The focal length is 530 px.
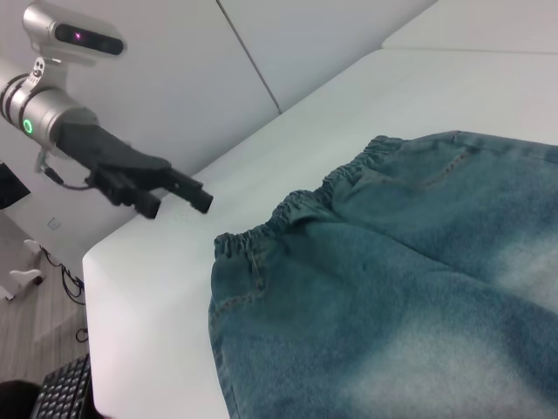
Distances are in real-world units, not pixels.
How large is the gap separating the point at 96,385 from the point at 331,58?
625 mm

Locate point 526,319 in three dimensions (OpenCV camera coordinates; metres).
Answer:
(0.138, 0.062, 0.306)

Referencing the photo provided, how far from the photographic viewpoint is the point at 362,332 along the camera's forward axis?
0.375 m

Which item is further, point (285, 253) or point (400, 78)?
point (400, 78)

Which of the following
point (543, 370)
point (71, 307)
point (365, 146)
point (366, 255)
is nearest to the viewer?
point (543, 370)

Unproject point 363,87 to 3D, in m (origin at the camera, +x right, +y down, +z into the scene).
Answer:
(0.117, -0.183, 0.790)

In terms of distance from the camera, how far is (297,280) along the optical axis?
0.468 m

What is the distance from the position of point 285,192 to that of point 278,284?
186 millimetres

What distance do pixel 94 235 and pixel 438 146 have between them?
0.584 metres

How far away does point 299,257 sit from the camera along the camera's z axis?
1.616 feet

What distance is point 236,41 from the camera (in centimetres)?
81.2

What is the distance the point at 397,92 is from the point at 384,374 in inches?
18.31

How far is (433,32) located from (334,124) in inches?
9.50

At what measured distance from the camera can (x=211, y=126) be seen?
854mm

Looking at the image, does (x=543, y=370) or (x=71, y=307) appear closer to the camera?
(x=543, y=370)

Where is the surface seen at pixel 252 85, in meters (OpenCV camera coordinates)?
(-0.052, -0.201, 0.853)

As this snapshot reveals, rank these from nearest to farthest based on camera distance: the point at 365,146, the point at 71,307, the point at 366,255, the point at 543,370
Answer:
the point at 543,370, the point at 366,255, the point at 365,146, the point at 71,307

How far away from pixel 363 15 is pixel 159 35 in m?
0.336

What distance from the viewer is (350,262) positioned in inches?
17.45

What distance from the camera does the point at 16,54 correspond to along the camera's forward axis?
69.4cm

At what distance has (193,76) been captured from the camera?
80.8 centimetres

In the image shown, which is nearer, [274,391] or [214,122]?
[274,391]

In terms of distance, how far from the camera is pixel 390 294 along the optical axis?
38.5 cm
